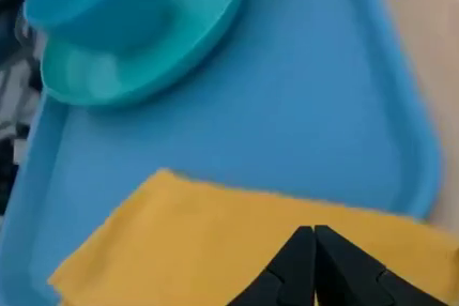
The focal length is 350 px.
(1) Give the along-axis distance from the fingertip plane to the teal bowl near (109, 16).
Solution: 0.226 m
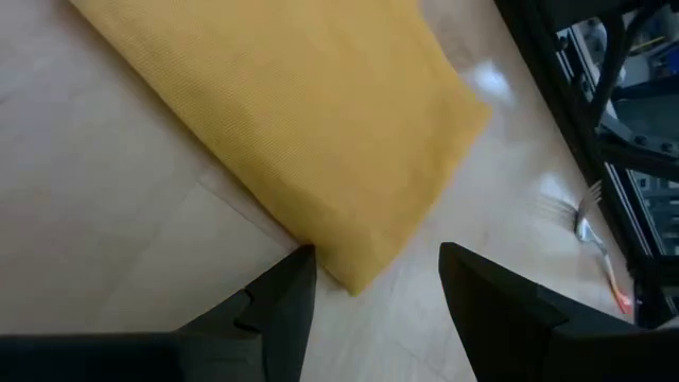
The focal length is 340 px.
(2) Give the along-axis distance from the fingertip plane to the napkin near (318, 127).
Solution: 0.027 m
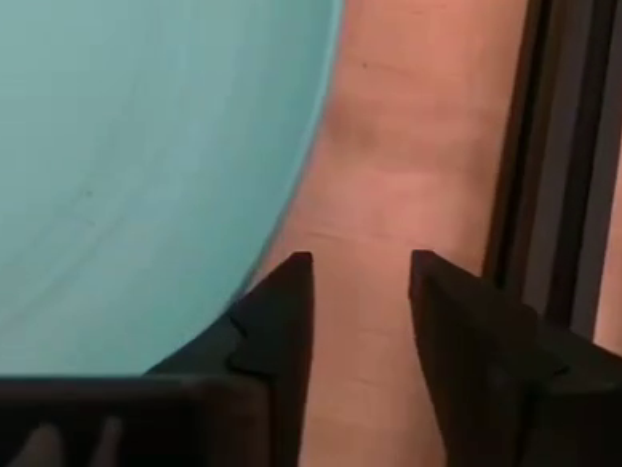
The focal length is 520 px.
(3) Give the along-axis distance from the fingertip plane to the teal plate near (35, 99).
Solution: 0.025 m
